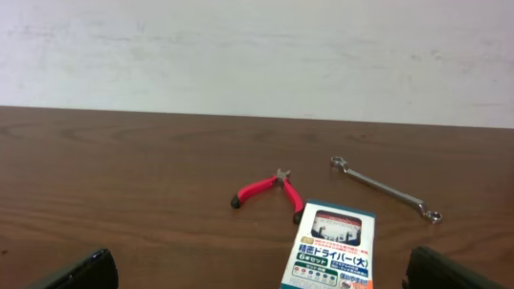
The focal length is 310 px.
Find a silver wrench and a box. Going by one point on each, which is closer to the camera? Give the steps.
Silver wrench: pixel (432, 216), depth ≈ 37.4 cm
Box: pixel (327, 279), depth ≈ 26.8 cm
Compare the depths: 26.8 < 37.4
Closer: box
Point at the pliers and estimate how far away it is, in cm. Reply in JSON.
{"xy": [257, 188], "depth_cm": 40.5}
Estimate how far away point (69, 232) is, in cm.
33.5
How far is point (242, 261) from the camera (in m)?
0.309
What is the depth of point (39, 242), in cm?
32.0
